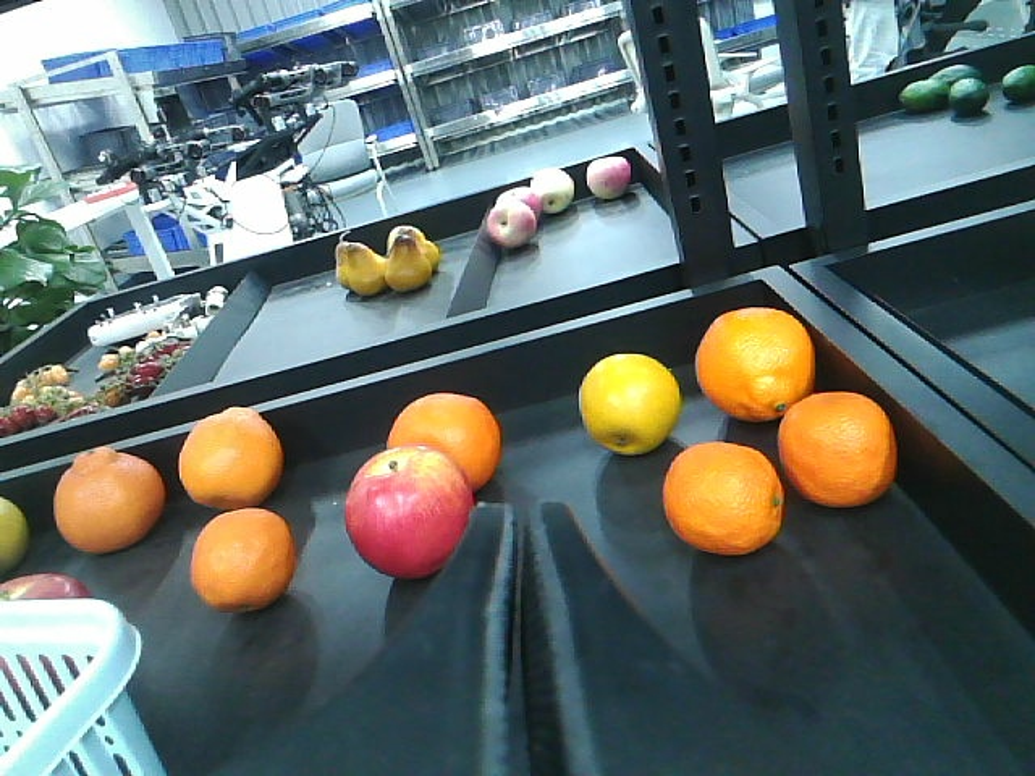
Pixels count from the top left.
Input: Scanning the image column by column from right to left, which do you reach first, the brighter red apple or the lemon?
Output: the lemon
Input: To approach the lemon from the side away from the brighter red apple, do I come in from the right or left, in the camera view?
Output: right
